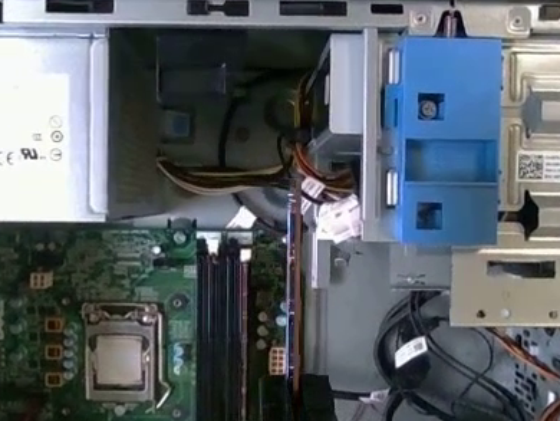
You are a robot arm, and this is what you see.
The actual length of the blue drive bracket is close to 81 mm.
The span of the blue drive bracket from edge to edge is 42 mm.
